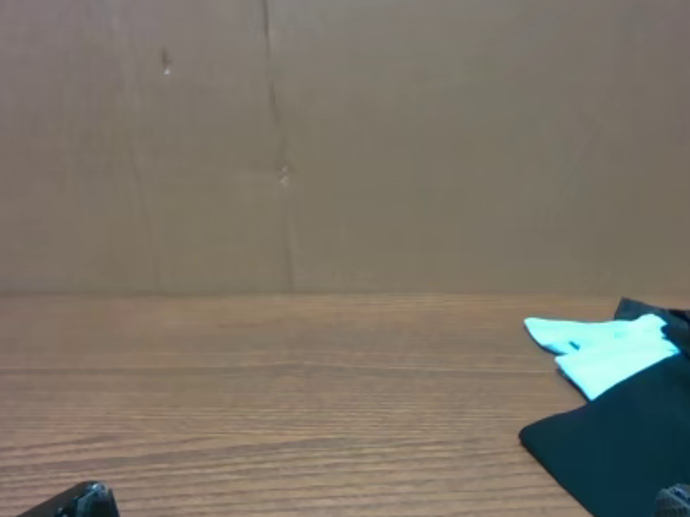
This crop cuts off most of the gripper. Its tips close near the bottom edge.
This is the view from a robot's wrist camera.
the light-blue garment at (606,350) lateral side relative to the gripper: right
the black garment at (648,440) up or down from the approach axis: down
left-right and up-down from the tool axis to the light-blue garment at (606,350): 0.186m to the right / 0.165m down
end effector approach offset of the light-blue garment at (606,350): 0.355m
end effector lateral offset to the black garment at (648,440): 0.175m to the right
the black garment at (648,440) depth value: 0.380m
